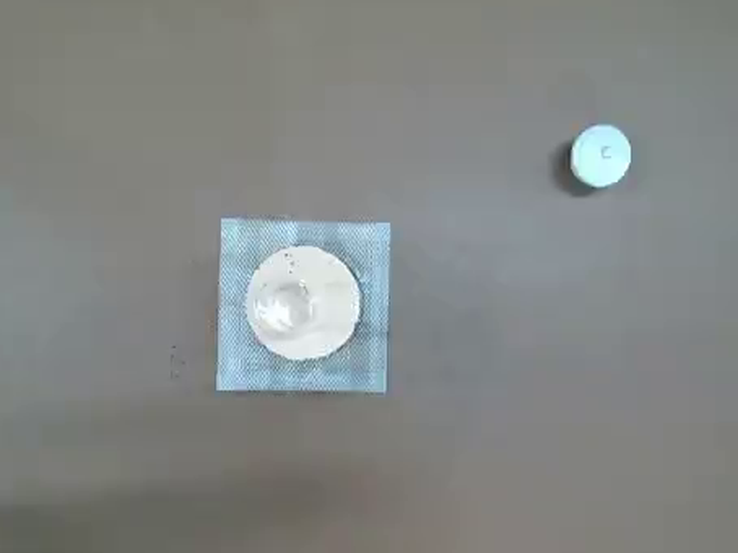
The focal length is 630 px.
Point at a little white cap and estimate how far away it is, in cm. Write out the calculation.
Location: (599, 150)
Edges: (600, 126), (600, 187)
Span in the image = 187 - 126 = 61 px
Physical span ≈ 5.2 cm
Distance from the camera = focal length * physical span / span in the image = 630 * 5.2 / 61 = 53.7 cm
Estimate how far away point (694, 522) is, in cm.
60.5
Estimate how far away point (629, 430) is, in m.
0.598
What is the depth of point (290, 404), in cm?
59.9
